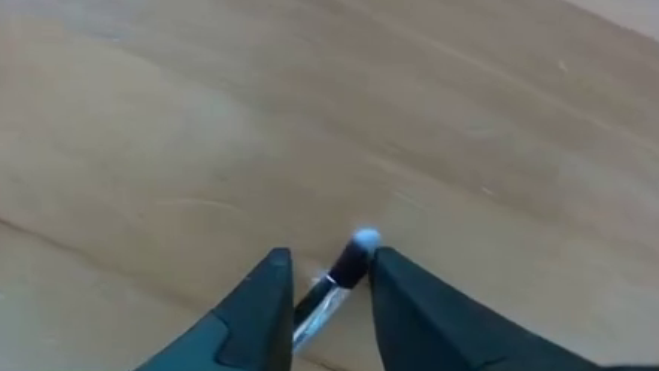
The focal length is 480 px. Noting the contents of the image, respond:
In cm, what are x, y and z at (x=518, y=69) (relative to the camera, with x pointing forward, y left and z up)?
(10.4, -3.9, 2.4)

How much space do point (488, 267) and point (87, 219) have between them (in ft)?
0.299

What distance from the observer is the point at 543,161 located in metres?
0.108

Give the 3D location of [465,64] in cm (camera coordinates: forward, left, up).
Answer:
(10.4, -2.8, 2.5)

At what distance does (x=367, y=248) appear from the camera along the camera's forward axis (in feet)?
0.355

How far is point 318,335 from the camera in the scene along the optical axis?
11.4 cm

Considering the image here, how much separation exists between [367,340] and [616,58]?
0.266ft

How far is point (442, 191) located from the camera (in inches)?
4.26

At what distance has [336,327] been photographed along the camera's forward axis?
0.113 m

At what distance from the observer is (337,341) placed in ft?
0.373

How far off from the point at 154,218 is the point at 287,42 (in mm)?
48

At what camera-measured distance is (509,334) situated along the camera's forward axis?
68 mm

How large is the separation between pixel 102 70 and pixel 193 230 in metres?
0.039

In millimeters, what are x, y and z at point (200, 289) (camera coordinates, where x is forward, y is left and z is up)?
(110, 30, -24)

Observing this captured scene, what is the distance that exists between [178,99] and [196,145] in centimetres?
1.0

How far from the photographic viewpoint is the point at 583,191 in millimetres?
110

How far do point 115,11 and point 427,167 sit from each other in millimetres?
74

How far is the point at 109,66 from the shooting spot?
3.93 inches
